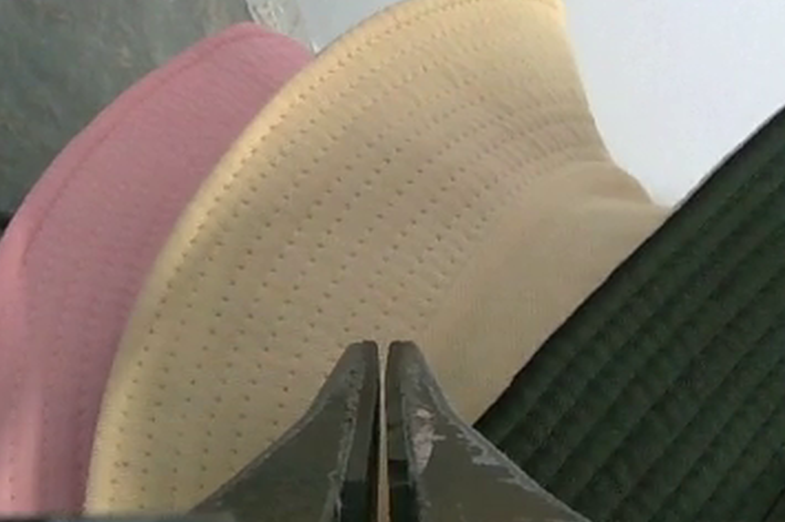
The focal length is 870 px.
After releasing the pink hat at pixel (78, 251), which way in the camera image should the wrist move to get to the beige hat at pixel (427, 191), right or left?
right

If a laser dot intended for the beige hat at pixel (427, 191) fell on the pink hat at pixel (78, 251), would the dot be off to the right or left of where it should be?
left

